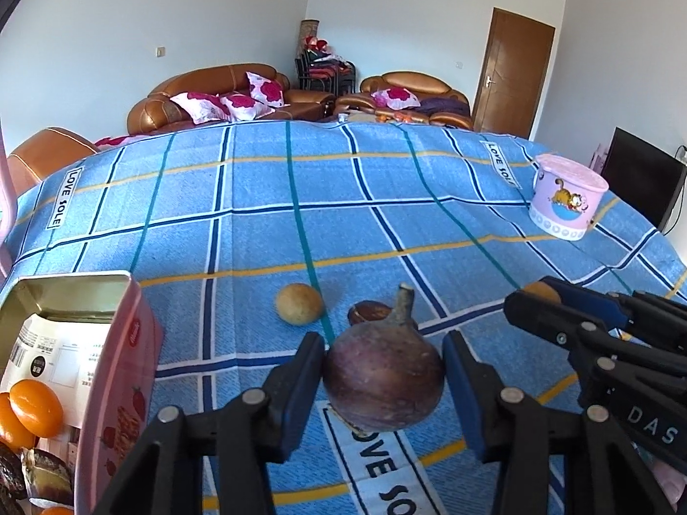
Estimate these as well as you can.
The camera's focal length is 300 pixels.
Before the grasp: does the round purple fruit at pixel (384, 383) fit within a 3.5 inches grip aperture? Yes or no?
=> yes
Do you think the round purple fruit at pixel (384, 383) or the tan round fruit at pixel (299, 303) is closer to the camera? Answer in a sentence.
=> The round purple fruit is the nearer one.
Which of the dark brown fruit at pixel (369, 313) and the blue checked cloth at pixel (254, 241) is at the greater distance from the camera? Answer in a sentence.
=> The blue checked cloth is deeper.
